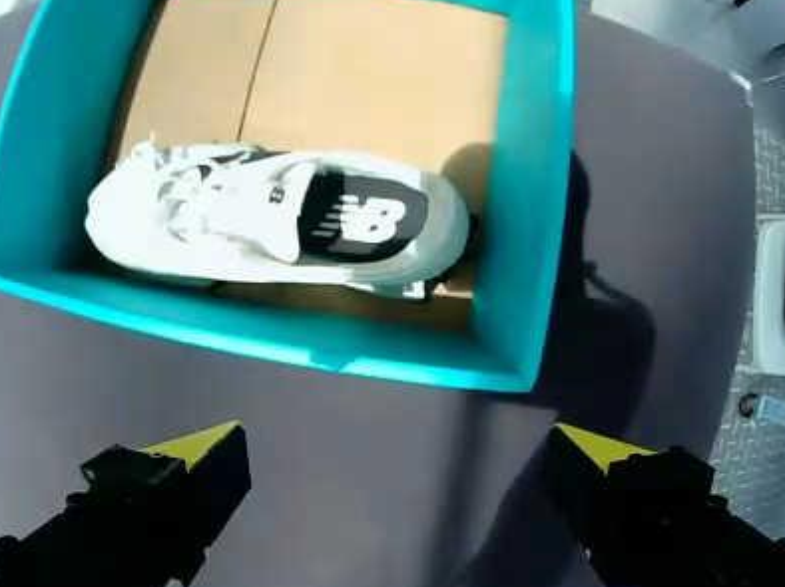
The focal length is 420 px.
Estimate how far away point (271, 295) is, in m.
0.321
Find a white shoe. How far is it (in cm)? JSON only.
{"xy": [271, 217], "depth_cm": 21.2}
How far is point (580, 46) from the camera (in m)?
0.326
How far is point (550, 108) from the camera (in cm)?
20.0
